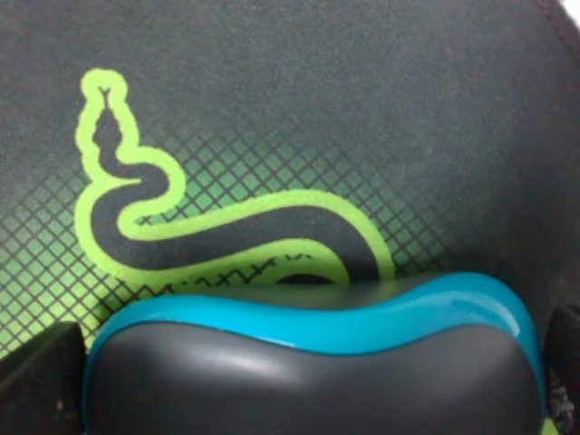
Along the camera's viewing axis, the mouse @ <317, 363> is 9.8 cm out.
